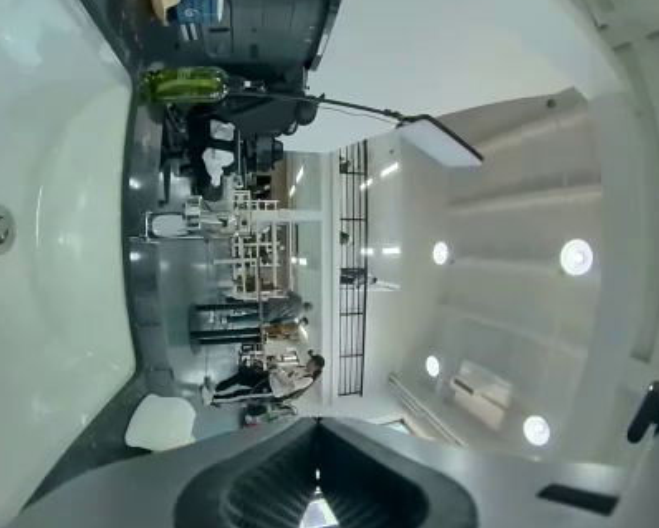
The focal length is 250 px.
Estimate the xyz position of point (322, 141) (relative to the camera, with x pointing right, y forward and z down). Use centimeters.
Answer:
(-11.2, 420.5, -214.7)

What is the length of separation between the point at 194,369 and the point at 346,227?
16.720ft

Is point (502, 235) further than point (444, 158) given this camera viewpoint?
Yes

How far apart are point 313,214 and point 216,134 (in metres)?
4.98

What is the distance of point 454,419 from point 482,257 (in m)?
3.86

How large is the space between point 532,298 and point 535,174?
97.98 inches

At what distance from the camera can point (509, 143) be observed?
4.74 m

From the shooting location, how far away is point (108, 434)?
18.7cm

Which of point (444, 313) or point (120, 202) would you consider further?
point (444, 313)

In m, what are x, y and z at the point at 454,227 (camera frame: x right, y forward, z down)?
(3.228, 6.182, -0.988)

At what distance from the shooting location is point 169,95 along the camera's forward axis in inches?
14.34

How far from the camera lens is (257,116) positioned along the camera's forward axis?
1.50 m

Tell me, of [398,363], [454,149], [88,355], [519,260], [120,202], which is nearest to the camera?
[88,355]

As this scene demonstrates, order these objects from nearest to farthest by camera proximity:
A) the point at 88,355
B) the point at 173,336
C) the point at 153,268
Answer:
the point at 88,355 → the point at 153,268 → the point at 173,336

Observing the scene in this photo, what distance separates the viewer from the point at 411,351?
6.81 metres

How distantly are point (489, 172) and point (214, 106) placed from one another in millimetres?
6063

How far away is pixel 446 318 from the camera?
6.23m

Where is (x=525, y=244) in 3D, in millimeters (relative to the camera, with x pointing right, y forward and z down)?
(4020, 4478, -499)

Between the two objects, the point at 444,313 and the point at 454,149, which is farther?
the point at 444,313

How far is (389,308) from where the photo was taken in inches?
269.25

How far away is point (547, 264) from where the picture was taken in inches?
157.40

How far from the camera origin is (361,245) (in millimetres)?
6677

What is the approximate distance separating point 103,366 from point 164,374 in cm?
18.0
